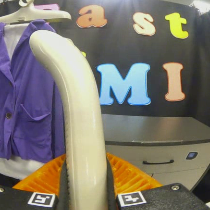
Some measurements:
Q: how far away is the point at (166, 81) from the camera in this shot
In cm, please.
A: 101.6 cm
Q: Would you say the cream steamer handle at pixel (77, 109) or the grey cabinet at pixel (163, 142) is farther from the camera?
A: The grey cabinet
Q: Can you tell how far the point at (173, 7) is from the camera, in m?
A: 0.991 m
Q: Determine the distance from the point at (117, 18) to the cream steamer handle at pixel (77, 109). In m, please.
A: 1.134 m
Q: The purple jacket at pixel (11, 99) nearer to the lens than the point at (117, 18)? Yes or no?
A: Yes
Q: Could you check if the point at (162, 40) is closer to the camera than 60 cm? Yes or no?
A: No
